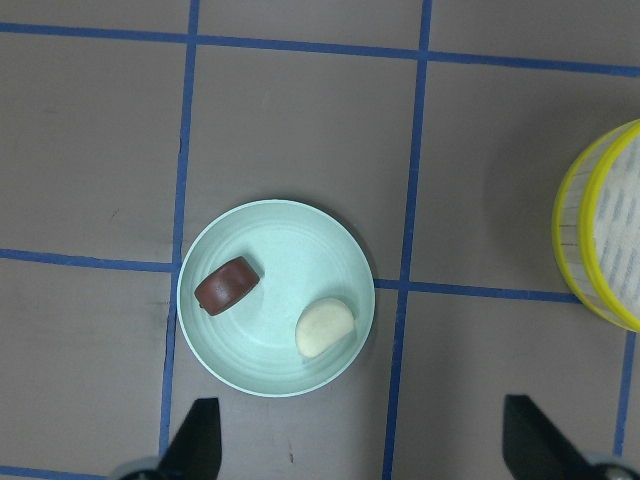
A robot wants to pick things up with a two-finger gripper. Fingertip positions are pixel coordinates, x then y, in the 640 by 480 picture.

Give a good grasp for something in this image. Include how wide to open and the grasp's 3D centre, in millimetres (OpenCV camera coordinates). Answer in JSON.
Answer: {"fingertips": [[212, 261], [247, 308]], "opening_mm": 60, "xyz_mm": [-98, 47, 480]}

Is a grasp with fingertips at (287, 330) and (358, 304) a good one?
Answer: Yes

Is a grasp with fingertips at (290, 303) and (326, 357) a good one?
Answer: Yes

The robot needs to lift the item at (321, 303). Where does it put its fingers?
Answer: [[303, 297], [340, 345]]

